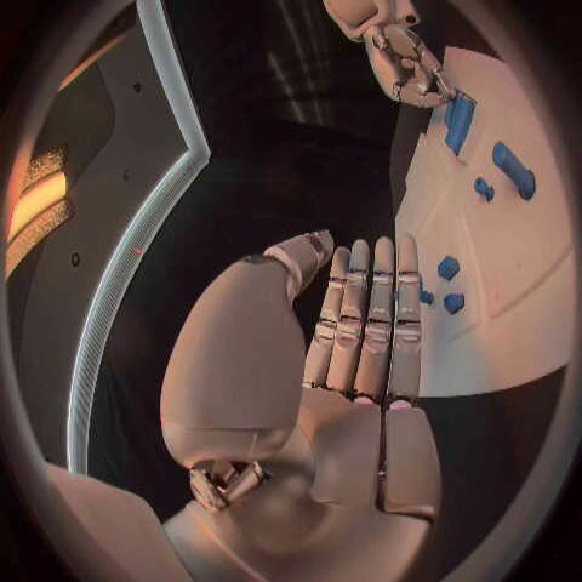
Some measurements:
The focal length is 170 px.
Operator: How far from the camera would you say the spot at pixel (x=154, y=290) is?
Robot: Approx. 103.3 centimeters.
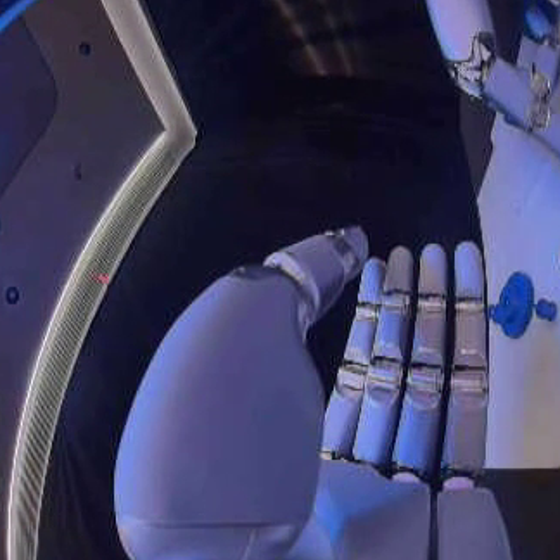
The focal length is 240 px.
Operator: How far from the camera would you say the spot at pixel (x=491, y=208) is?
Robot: Approx. 26.4 centimeters.
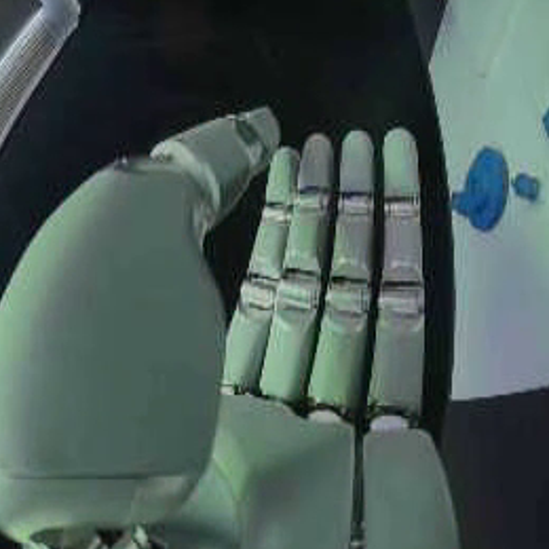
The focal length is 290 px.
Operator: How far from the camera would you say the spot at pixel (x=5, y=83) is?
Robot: Approx. 94.5 centimeters.
